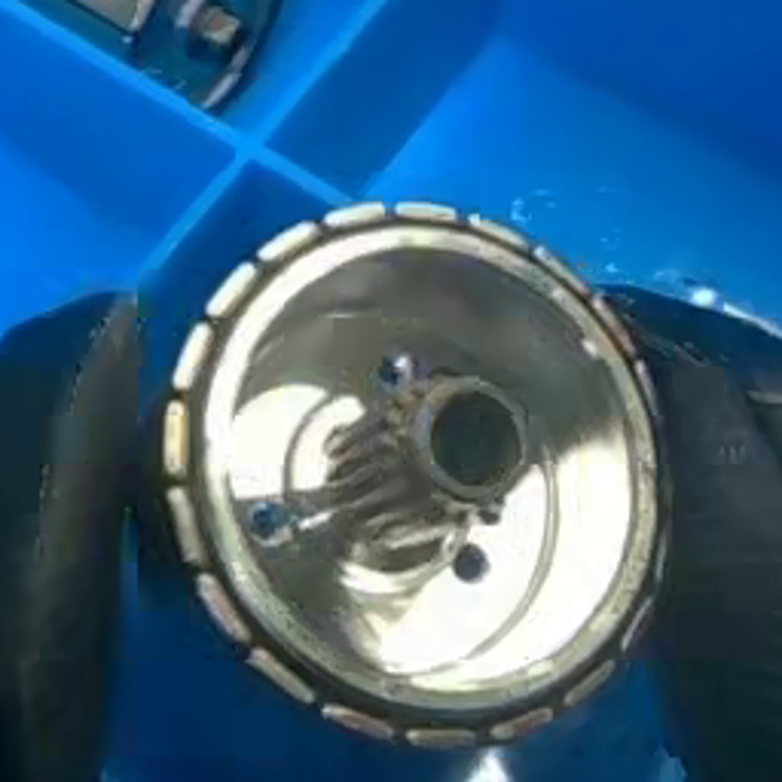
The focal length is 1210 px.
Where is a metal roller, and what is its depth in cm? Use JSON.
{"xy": [410, 462], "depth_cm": 8.8}
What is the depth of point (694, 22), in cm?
13.7
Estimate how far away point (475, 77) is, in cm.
15.5
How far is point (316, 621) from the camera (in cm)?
8.6
